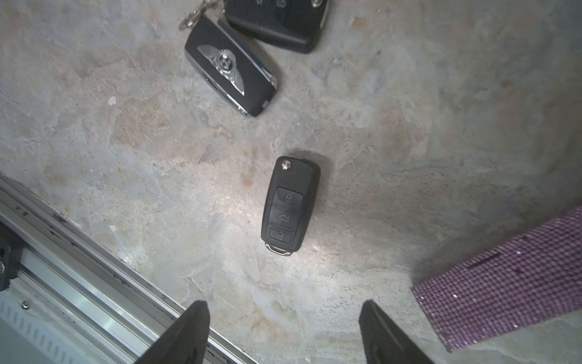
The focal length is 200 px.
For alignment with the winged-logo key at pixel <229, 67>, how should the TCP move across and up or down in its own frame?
Left: 38 mm, then up: 96 mm.
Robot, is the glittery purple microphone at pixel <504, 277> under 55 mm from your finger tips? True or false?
False.
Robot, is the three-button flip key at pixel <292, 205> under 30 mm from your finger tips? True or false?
False.
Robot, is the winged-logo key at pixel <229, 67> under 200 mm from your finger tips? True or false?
True.
